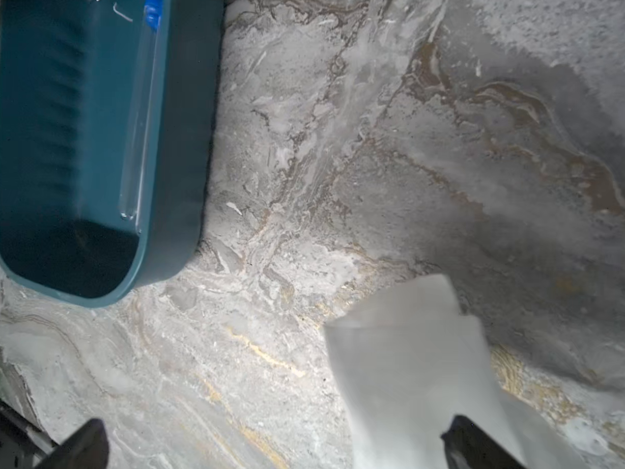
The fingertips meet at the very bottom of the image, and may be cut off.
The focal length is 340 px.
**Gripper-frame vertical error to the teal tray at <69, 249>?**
1.7 in down.

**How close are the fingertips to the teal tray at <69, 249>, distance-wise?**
Roughly 10.3 in.

